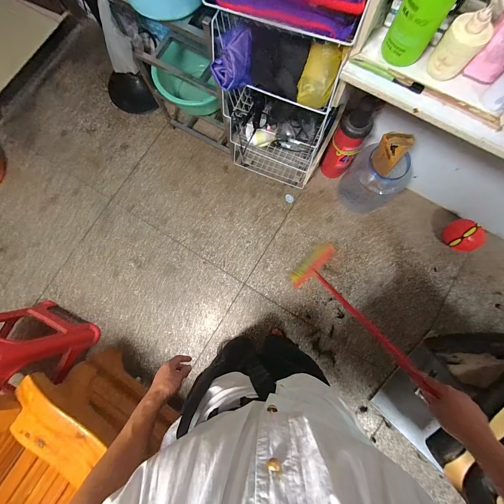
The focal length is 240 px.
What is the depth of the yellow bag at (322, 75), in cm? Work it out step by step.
Edge pixels: (329, 43), (308, 107)
True size ≈ 19.3 cm
Size in pixels = √((329 − 308)² + (107 − 43)²) = 67 px
Depth = focal length × true size / size in pixels = 240 × 19.3 / 67 = 69.1 cm
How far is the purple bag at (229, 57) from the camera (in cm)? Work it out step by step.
Edge pixels: (234, 25), (232, 90)
True size ≈ 19.4 cm
Size in pixels = √((234 − 232)² + (90 − 25)²) = 65 px
Depth = focal length × true size / size in pixels = 240 × 19.4 / 65 = 71.6 cm
